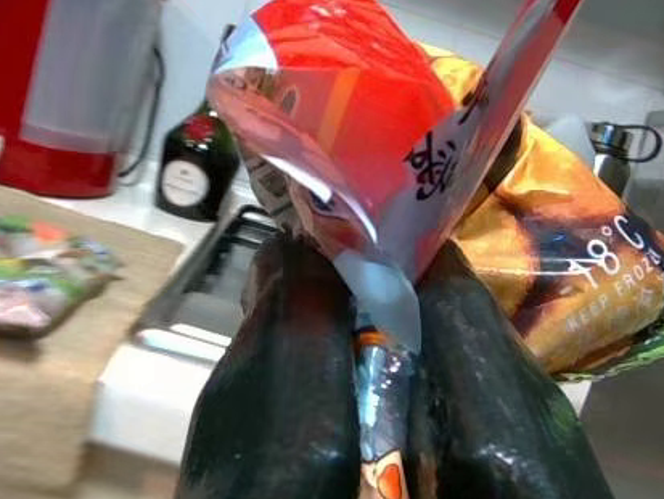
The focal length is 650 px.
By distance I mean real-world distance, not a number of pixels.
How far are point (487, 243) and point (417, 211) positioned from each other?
34 millimetres

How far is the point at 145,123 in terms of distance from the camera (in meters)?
0.832

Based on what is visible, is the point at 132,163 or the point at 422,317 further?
the point at 132,163

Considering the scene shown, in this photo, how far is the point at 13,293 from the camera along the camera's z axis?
13.02 inches

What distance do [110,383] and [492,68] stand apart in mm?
313

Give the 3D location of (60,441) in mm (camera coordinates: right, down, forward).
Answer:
(-136, 96, 328)

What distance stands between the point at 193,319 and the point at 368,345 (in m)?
0.359

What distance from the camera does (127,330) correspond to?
14.78 inches

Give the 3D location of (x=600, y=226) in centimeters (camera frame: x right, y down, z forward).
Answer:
(4.3, -0.4, 10.5)

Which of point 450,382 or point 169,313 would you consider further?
point 169,313

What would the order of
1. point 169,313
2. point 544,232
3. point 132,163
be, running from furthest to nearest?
point 132,163, point 169,313, point 544,232

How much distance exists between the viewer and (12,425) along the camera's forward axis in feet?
1.057

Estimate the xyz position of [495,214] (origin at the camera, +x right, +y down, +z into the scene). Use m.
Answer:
(0.026, -0.006, 0.105)

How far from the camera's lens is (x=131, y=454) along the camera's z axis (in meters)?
0.351

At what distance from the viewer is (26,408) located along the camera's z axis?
322 mm

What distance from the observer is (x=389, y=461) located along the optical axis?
0.068m

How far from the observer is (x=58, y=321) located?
0.358 metres

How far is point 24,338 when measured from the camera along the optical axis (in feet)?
1.097

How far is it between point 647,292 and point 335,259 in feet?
0.188

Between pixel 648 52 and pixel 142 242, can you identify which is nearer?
pixel 142 242

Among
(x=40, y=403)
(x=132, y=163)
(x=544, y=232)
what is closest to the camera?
(x=544, y=232)

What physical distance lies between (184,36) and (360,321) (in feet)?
2.808
